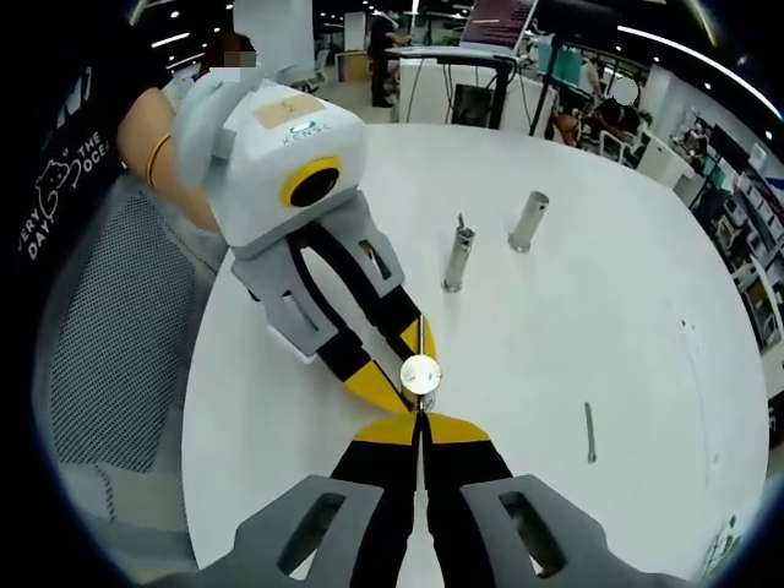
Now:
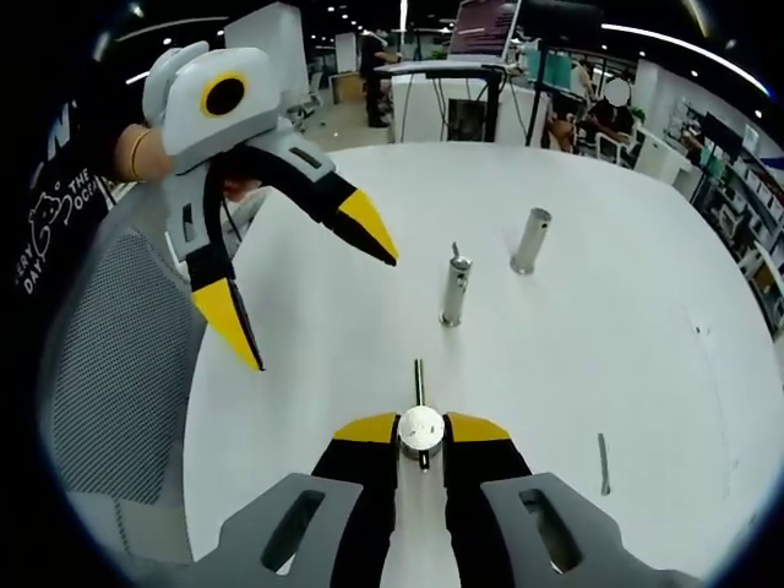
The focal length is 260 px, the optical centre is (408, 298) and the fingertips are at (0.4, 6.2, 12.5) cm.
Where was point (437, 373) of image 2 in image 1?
[438, 330]
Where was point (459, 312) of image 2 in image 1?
[460, 279]
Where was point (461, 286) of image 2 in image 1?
[465, 251]
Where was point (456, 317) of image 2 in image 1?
[456, 284]
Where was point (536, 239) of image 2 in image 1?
[534, 219]
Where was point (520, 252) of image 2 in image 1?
[517, 231]
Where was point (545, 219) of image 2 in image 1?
[543, 202]
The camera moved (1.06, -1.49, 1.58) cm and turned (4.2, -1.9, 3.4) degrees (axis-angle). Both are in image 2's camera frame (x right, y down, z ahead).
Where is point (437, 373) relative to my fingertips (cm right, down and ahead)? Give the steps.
Same point in image 1: (438, 330)
Lens distortion: too large to triangulate
Depth by eye ≈ 17.9 cm
Right of the camera ≈ 2.1 cm
Down from the camera ≈ 5.3 cm
Offset = (right, down, depth) - fingertips = (2.1, 5.3, 17.9) - (0.4, 6.2, 12.5) = (1.7, -0.9, 5.4) cm
Between the fingers? no
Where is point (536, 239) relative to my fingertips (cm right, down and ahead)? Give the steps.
Same point in image 1: (534, 219)
Lens distortion: too large to triangulate
Depth by eye ≈ 20.0 cm
Right of the camera ≈ 11.0 cm
Down from the camera ≈ -5.1 cm
Offset = (right, down, depth) - fingertips = (11.0, -5.1, 20.0) - (0.4, 6.2, 12.5) = (10.6, -11.3, 7.5) cm
Between the fingers? no
